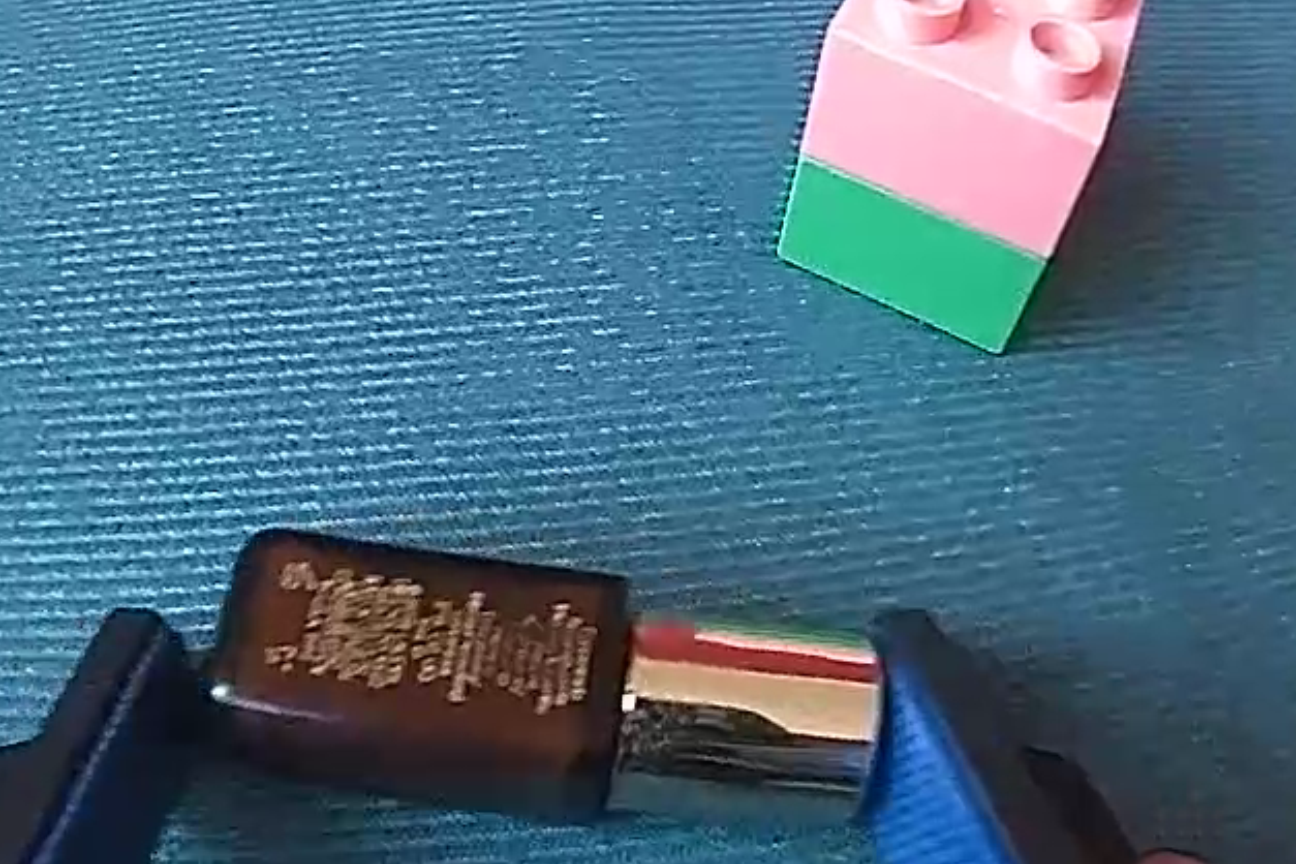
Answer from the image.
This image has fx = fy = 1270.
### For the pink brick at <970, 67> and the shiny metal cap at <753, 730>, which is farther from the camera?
the pink brick

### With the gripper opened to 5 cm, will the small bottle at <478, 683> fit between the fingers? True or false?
true

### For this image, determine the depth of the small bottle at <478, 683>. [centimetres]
10.4 cm

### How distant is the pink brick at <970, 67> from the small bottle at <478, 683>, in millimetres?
79 mm

